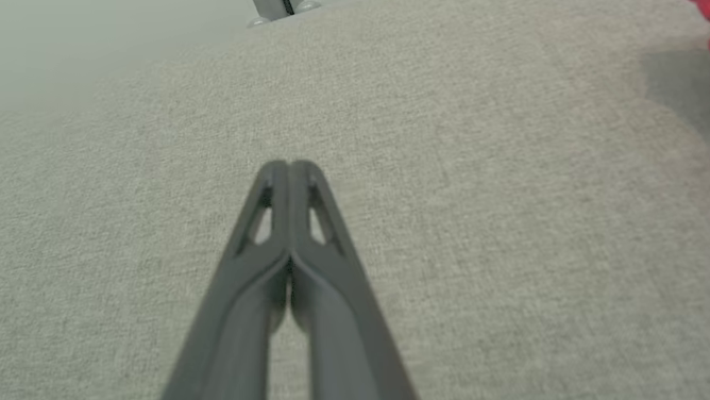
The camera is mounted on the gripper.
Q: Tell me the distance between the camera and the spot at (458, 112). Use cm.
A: Roughly 24.5 centimetres
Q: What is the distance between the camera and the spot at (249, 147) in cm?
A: Roughly 26.5 centimetres
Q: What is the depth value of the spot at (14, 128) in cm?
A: Roughly 37.8 centimetres
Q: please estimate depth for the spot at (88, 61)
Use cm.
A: Roughly 69.9 centimetres
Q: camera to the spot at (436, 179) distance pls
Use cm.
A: Roughly 21.9 centimetres
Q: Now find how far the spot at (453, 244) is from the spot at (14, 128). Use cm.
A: Roughly 36.0 centimetres
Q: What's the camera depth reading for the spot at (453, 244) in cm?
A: Roughly 19.5 centimetres
